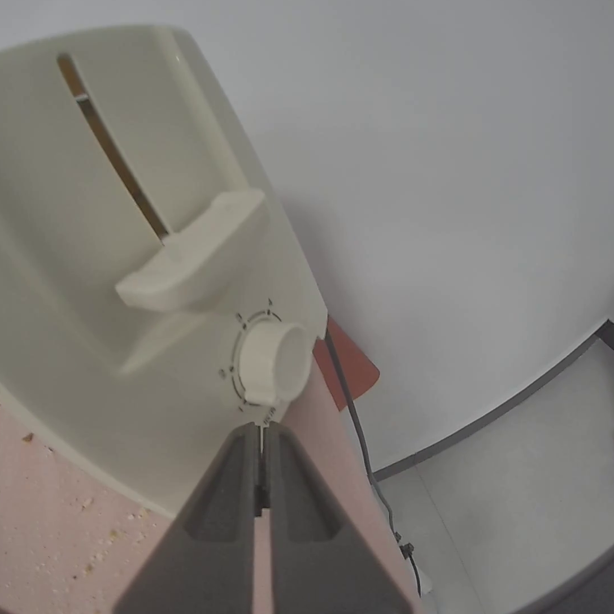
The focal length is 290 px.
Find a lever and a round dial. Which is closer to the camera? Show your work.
Lever: at (190, 264), depth ≈ 6.5 cm
Round dial: at (273, 361), depth ≈ 9.2 cm
Comparison: 6.5 < 9.2
Answer: lever
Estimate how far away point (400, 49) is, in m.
0.222
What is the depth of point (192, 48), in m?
0.088
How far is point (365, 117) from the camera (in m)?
0.255
